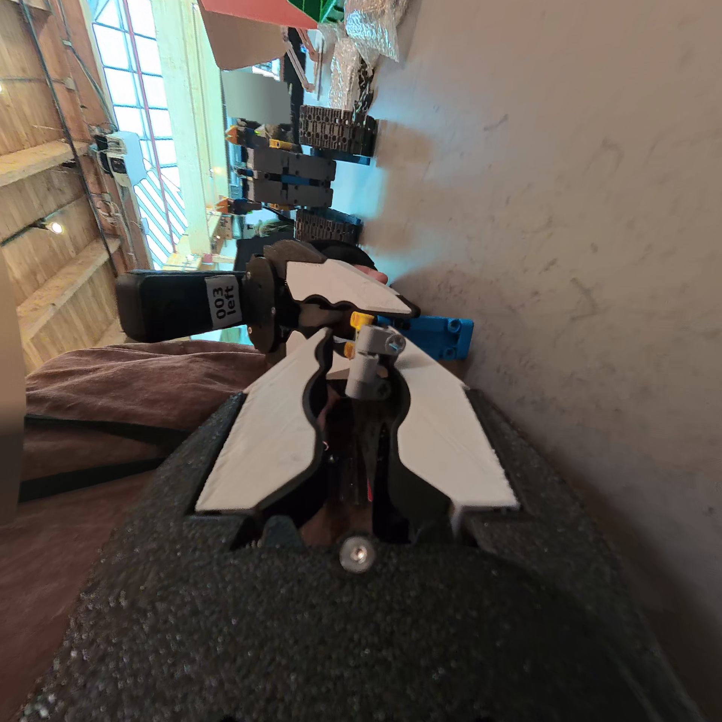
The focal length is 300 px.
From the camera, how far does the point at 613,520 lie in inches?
3.83

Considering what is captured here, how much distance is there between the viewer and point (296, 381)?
0.098m

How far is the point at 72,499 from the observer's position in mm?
243

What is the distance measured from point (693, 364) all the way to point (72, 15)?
5.975m

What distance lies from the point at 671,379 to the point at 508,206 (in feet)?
0.336

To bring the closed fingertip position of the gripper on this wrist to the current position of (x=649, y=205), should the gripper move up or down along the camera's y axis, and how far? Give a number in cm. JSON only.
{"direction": "up", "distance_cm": 3.1}

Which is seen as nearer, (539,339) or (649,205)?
(649,205)

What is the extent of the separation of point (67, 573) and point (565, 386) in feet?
1.061

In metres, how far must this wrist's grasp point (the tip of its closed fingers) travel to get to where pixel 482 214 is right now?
0.094

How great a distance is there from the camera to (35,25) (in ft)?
10.521

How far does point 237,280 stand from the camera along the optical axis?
0.243m

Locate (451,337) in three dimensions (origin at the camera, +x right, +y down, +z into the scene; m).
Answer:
(0.051, -0.013, 0.169)

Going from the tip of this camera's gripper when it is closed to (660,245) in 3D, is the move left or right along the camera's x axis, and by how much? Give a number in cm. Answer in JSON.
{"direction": "right", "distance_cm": 8.7}

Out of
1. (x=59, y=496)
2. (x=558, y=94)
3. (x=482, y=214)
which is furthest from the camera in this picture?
(x=59, y=496)

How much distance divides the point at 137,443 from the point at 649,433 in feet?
1.166

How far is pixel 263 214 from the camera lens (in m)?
4.243

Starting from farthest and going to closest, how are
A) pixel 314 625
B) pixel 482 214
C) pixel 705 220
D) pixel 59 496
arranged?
pixel 59 496 > pixel 482 214 > pixel 705 220 > pixel 314 625

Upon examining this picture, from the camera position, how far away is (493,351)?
154 mm

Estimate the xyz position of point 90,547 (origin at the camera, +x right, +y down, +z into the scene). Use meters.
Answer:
(-0.199, 0.137, 0.223)

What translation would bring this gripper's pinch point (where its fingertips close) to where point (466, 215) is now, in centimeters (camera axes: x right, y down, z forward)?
(6.3, -7.1, 2.7)

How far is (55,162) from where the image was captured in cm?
337.4

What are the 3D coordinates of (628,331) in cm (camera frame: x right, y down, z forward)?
(8.4, -0.9, 9.5)

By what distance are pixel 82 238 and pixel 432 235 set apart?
18.690 feet

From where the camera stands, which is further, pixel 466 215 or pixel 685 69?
pixel 466 215

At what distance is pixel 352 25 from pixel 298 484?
0.425 metres

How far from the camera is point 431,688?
3.8 cm
